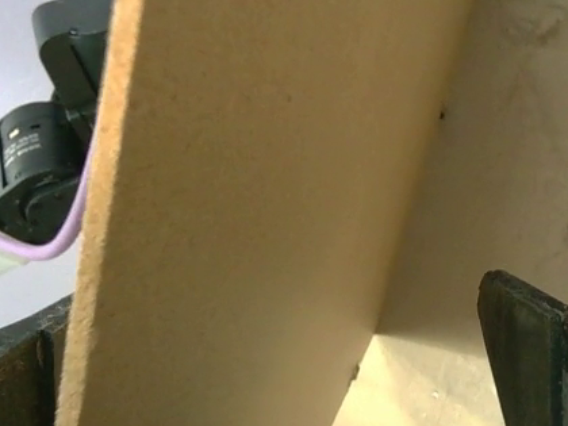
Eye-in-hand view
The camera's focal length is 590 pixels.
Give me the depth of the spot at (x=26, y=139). About 13.6 in
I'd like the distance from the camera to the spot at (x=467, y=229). About 15.9 in
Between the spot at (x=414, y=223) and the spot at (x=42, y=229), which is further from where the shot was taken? The spot at (x=414, y=223)
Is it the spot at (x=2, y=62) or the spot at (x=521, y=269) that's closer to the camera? The spot at (x=521, y=269)
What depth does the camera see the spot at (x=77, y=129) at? About 13.5 in
